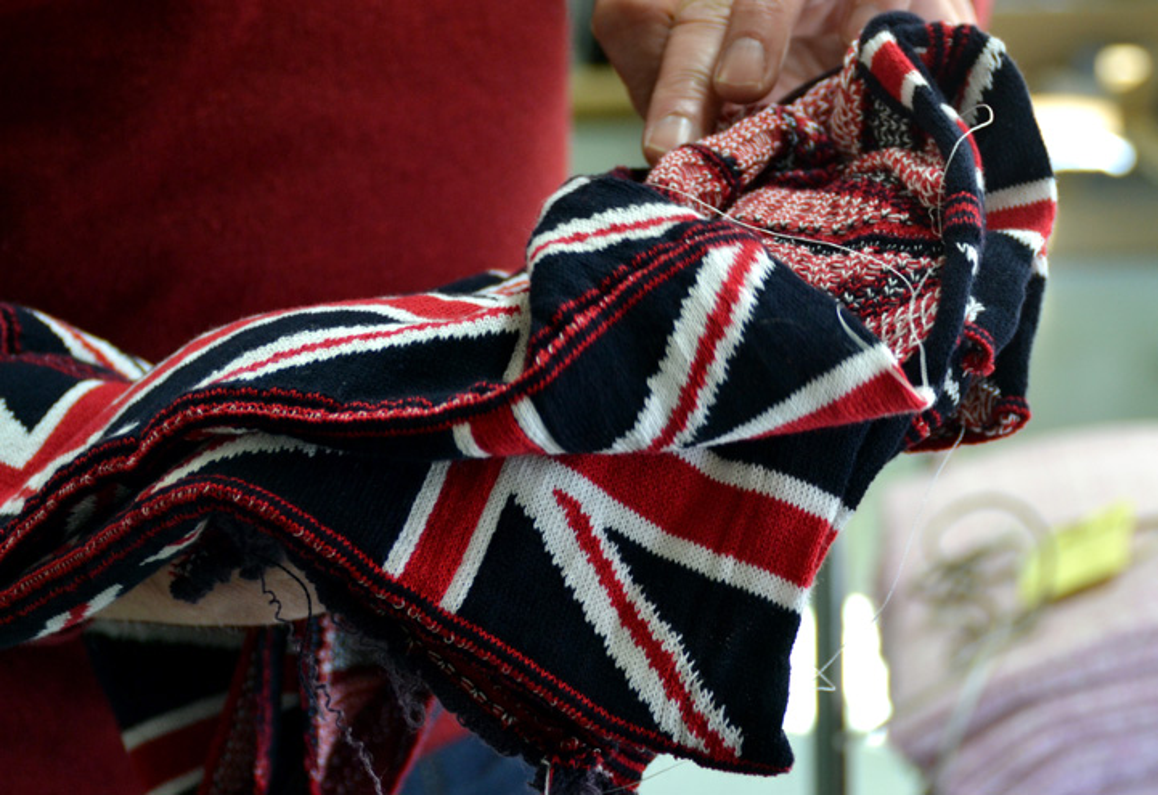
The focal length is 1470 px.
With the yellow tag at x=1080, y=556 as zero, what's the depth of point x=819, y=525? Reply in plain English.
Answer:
Something like -0.355 metres.
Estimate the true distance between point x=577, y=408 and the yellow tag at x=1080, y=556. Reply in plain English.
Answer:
I'd say 0.439 metres.
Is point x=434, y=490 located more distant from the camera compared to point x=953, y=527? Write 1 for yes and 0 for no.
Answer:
0
